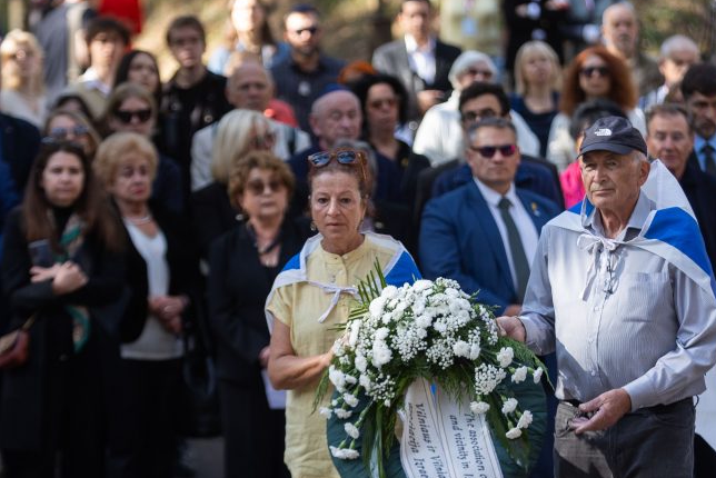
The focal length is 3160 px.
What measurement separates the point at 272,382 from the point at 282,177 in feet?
10.5

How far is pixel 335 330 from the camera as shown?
500 inches

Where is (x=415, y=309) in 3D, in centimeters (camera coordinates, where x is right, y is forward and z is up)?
(20, 1123, -25)

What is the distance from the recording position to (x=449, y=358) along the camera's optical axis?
443 inches

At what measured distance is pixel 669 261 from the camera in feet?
37.2

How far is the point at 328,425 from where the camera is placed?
11945mm

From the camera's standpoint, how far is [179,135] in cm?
2103

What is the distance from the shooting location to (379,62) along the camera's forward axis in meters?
24.8

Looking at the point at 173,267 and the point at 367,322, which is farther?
the point at 173,267

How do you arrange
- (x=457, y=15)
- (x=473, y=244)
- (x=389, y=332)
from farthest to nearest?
1. (x=457, y=15)
2. (x=473, y=244)
3. (x=389, y=332)

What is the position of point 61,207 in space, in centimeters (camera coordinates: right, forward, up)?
(-159, 1700, 17)

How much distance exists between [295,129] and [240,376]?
4245 millimetres

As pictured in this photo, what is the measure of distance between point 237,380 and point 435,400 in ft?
15.2

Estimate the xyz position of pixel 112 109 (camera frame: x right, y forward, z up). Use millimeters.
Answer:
(-1530, 19715, 809)

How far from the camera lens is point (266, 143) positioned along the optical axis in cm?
1821

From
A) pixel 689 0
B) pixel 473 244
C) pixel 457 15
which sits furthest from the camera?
pixel 689 0

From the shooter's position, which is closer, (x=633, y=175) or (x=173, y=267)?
(x=633, y=175)

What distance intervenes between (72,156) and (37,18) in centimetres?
1487

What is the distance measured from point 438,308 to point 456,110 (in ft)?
30.6

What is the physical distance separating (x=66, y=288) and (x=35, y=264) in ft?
0.89

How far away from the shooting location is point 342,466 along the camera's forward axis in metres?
11.8

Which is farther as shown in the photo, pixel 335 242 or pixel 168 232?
pixel 168 232

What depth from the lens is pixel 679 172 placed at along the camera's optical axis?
1661cm
